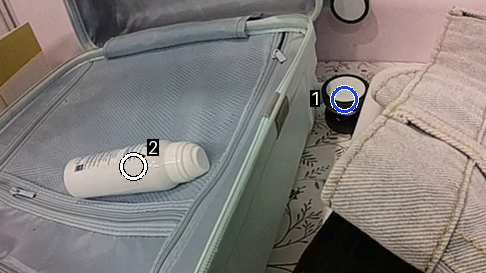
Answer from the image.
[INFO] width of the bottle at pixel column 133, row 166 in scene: 4.1cm.
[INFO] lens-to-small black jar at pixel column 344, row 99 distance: 34.5cm.
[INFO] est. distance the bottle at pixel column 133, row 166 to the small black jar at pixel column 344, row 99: 22.7cm.
